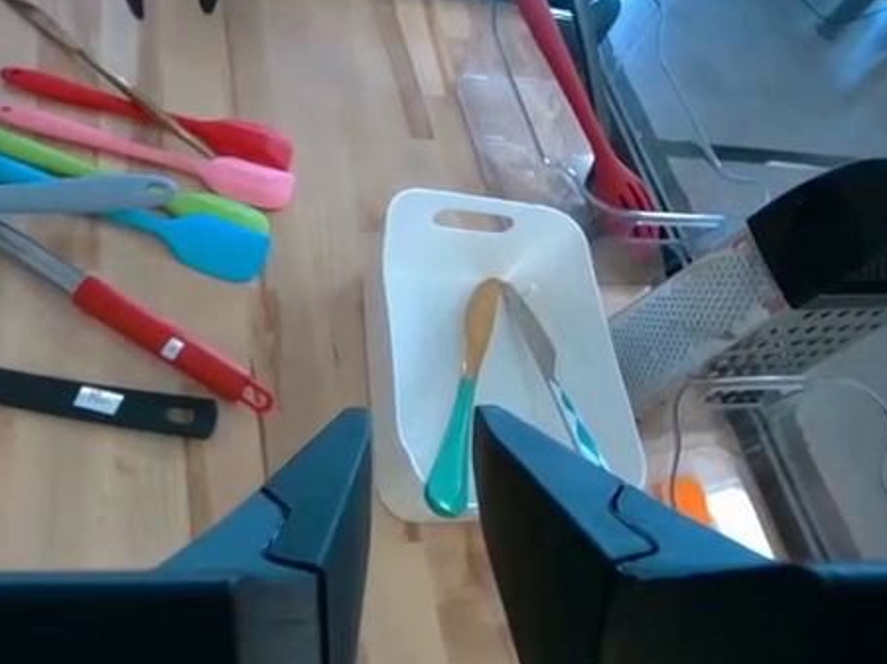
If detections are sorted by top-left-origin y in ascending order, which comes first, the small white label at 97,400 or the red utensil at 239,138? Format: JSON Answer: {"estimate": "the red utensil"}
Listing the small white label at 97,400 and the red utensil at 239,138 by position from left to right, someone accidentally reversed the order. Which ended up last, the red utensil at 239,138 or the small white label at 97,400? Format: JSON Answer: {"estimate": "the small white label"}
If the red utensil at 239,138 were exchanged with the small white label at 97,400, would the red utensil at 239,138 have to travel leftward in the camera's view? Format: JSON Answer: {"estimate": "yes"}
